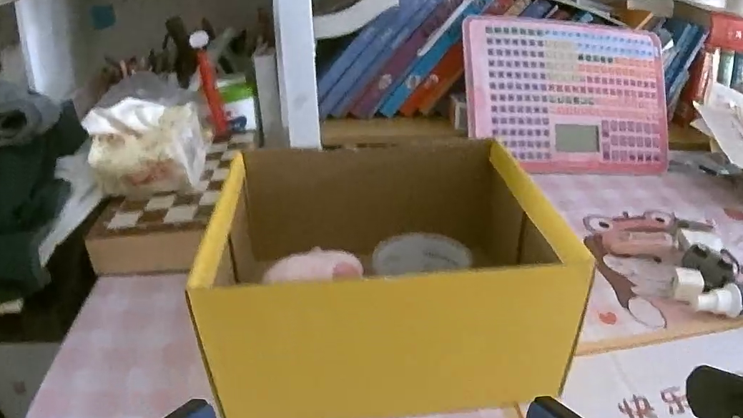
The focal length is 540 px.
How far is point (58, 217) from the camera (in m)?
0.505
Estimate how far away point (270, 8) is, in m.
0.817
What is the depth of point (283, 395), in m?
0.334
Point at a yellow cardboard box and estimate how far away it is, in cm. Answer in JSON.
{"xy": [386, 341], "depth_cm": 31.5}
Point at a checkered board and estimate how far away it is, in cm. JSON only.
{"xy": [157, 219], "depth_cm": 49.8}
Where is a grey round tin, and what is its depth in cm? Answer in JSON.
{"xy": [422, 255], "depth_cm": 45.9}
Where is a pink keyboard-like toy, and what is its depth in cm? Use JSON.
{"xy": [568, 97], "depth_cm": 67.6}
